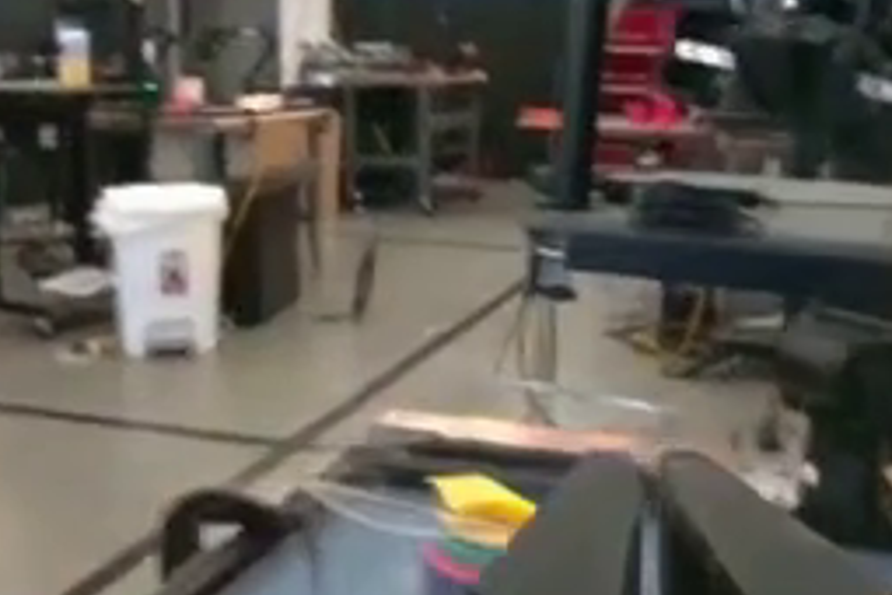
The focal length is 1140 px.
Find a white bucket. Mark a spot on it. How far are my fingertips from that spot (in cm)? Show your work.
Where the fingertips would meet: at (650, 499), depth: about 11.0 cm
White bucket: at (159, 222), depth: about 405.1 cm
Ahead = object depth - fingertip depth = 405.1 - 11.0 = 394.1 cm
Right of the fingertips: about -139.2 cm
Down from the fingertips: about -30.3 cm
Distance = sqrt(ahead^2 + right^2 + down^2) = sqrt(394.1^2 + (-139.2)^2 + (-30.3)^2) = 419.1 cm
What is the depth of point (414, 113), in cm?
580.6
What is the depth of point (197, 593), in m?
0.66
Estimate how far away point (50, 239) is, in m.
4.90
